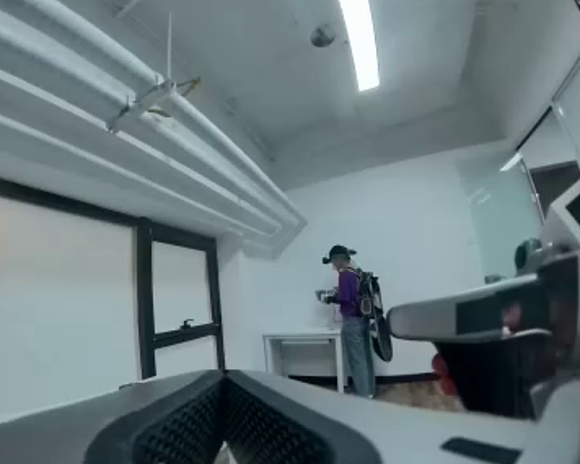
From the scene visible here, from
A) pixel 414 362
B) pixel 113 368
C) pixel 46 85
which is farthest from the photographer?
pixel 414 362

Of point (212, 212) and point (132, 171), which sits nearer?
point (132, 171)

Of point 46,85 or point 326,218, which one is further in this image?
point 326,218

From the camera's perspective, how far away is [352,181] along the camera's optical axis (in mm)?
3365

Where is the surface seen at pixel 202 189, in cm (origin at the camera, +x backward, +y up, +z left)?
(-189.7, 35.5, 69.4)

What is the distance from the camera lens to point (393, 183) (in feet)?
10.54

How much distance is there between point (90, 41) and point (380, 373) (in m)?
3.76

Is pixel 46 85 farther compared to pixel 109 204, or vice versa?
pixel 109 204

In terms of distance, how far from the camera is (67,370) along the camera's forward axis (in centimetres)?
86.5

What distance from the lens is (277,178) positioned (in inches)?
144.47

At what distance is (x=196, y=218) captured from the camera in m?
1.86

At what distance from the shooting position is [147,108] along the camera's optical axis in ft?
3.03

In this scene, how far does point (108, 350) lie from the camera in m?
1.15

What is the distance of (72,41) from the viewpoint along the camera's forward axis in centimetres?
50.9

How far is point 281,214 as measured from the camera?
111.64 inches

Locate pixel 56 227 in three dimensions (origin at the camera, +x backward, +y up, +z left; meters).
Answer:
(-1.006, 0.049, 1.323)

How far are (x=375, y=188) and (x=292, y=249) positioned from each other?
53.42 inches

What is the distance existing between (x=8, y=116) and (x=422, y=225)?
374.5cm

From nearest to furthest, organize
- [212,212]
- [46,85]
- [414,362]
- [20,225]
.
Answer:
[46,85]
[20,225]
[212,212]
[414,362]

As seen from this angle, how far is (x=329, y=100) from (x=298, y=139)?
0.83 m

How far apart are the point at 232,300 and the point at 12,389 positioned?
194.5cm

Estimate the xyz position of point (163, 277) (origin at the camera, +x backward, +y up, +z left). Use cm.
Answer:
(-175.9, -36.7, 99.5)

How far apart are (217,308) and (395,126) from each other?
3.32m
